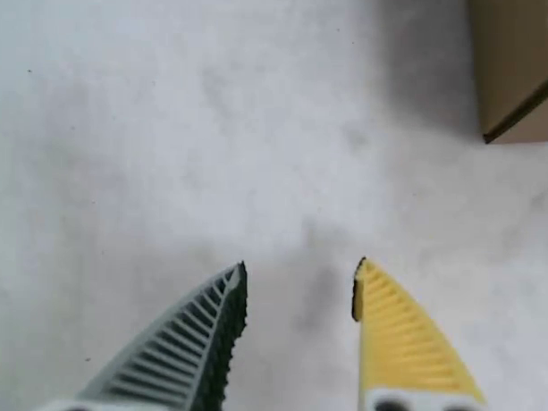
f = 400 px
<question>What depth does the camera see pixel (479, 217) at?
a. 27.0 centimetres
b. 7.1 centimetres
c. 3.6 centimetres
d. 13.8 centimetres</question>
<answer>d. 13.8 centimetres</answer>
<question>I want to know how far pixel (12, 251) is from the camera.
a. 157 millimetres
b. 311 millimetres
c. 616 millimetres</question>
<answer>a. 157 millimetres</answer>
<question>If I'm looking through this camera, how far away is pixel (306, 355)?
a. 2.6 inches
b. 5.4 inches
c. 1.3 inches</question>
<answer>b. 5.4 inches</answer>
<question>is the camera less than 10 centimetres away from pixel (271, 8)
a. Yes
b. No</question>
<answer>b. No</answer>
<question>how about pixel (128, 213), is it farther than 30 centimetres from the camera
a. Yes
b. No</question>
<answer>b. No</answer>
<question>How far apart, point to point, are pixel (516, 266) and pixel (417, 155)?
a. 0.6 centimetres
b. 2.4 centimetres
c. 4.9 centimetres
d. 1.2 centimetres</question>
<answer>c. 4.9 centimetres</answer>
